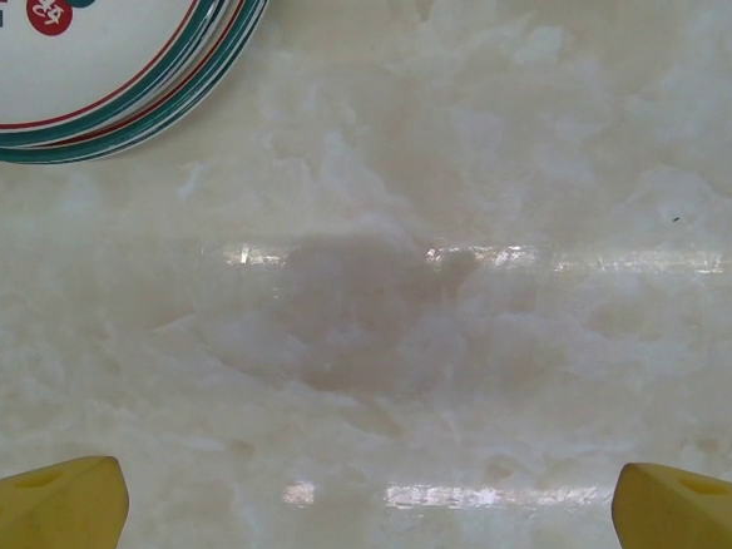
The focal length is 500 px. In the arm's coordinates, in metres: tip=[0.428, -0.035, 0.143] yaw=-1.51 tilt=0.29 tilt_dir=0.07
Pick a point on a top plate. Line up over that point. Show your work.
Top plate: at (57, 59)
Where the gripper would land: (369, 335)
Gap right in the image ≈ -0.116 m
Gap up in the image ≈ 0.109 m
Image right, in the arm's axes = (cos(yaw), sin(yaw)) = (cos(-1.51), sin(-1.51)) = (0.061, -0.998)
Image up, in the arm's axes = (-sin(yaw), cos(yaw)) = (0.998, 0.061)
Move = gap right × image right + gap up × image up = -0.116 × (0.061, -0.998) + 0.109 × (0.998, 0.061) = (0.102, 0.122) m
Target = tip + move = (0.428, -0.035) + (0.102, 0.122) = (0.530, 0.087) m
Distance to move = √(0.102² + 0.122²) = 0.159 m
Lined up already (within 0.02 m)? 0.159 ≥ 0.02, so no
